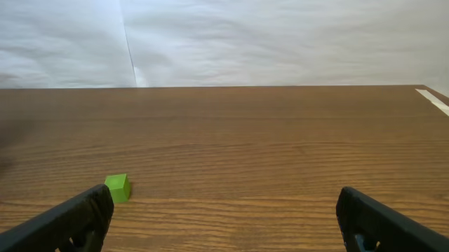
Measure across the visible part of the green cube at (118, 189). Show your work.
Actual size ≈ 3.7 cm
Edges: (115, 175), (122, 202)
Size in the image = √((122 - 115)² + (202 - 175)²) = 28 px
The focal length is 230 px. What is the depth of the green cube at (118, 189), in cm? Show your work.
Distance = focal length × actual size / size in the image = 230 × 3.7 / 28 = 30.4 cm
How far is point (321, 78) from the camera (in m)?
0.618
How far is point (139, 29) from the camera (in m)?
0.545
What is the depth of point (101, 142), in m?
0.416
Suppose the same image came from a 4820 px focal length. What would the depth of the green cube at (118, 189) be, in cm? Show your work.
Distance = focal length × actual size / size in the image = 4820 × 3.7 / 28 = 636.9 cm
